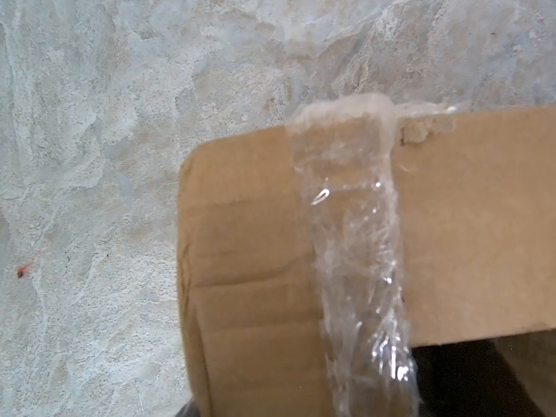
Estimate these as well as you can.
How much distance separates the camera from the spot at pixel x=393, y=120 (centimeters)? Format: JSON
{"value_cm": 8.8}
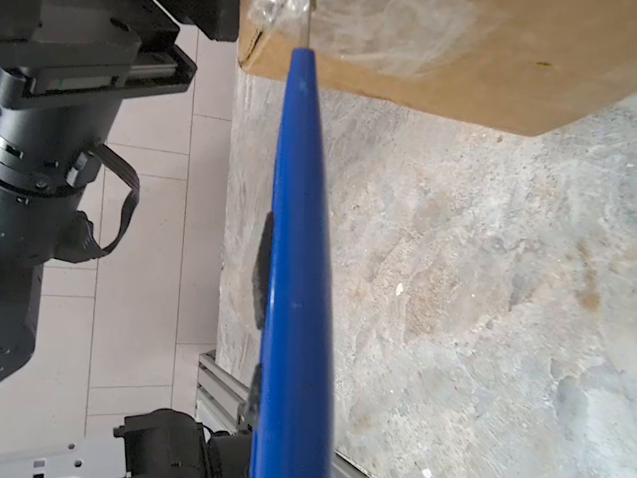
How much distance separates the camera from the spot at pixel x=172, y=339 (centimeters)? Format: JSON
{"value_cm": 76.6}
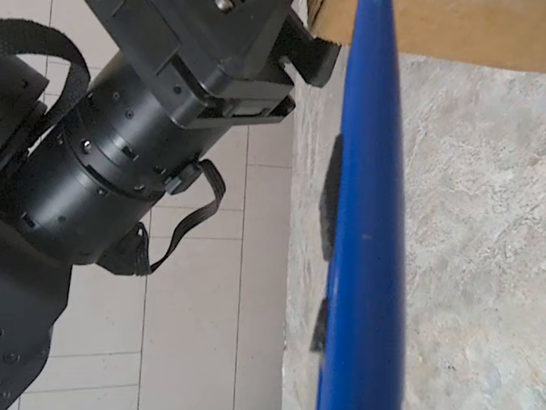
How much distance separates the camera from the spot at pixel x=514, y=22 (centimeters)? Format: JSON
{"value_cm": 21.1}
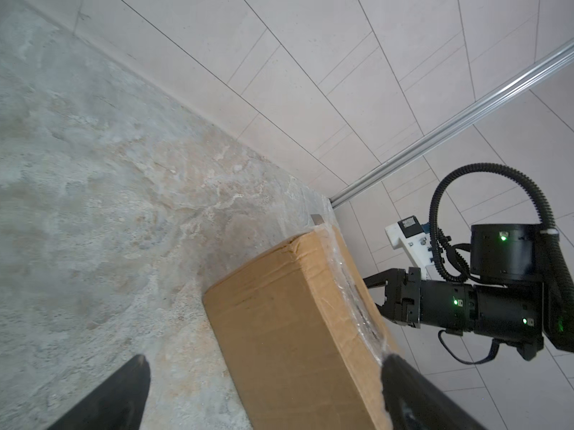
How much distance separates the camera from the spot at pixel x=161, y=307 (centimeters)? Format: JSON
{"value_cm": 25.7}
